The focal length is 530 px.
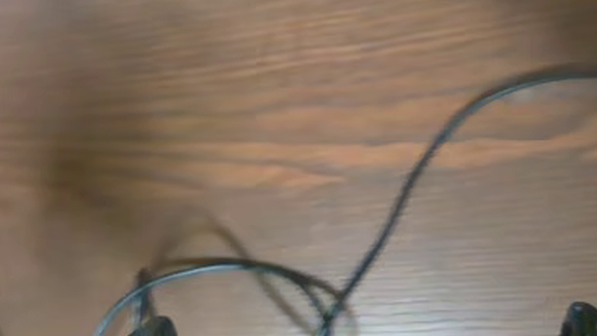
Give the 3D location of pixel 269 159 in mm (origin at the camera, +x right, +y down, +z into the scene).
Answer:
(-18, -6, 356)

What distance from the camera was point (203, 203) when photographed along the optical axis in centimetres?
37.1

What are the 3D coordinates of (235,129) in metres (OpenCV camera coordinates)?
(-0.042, -0.026, 0.368)

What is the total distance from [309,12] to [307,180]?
4.47 inches

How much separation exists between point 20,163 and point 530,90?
0.380m

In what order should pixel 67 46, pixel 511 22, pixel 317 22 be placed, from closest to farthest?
pixel 511 22
pixel 317 22
pixel 67 46

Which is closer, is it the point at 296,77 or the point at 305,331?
the point at 305,331

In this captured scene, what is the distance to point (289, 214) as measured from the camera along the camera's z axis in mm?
346

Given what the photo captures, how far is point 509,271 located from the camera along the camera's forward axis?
29.0cm

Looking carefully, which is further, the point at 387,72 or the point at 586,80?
the point at 387,72

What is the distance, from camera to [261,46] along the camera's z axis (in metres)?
0.368

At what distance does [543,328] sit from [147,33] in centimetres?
33.5

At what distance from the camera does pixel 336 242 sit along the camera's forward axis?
0.332 m

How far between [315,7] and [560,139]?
0.179 metres

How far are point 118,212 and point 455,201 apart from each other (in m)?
0.240

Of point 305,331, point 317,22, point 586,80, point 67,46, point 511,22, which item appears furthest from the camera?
point 67,46

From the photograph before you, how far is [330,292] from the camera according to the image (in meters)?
0.330

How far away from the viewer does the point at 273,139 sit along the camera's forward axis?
357 mm

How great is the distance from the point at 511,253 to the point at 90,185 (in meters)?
0.300

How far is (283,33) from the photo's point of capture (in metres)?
0.363

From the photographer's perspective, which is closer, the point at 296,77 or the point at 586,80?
the point at 586,80

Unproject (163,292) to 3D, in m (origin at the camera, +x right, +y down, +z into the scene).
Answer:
(-0.091, 0.086, 0.374)

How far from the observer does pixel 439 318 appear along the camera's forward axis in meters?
0.302
